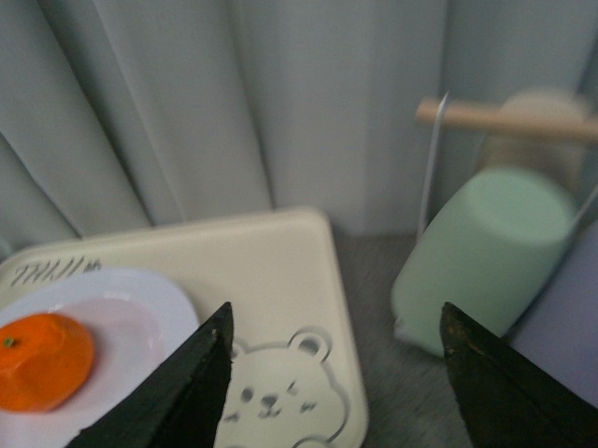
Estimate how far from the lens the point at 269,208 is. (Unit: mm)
Maybe 422 mm.
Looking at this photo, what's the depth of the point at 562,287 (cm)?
Estimated at 18.5 cm.
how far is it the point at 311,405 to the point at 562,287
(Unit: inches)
I get 6.9 in.
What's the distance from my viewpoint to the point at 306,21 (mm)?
Somewhere near 277 mm.
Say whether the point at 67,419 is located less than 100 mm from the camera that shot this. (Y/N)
N.
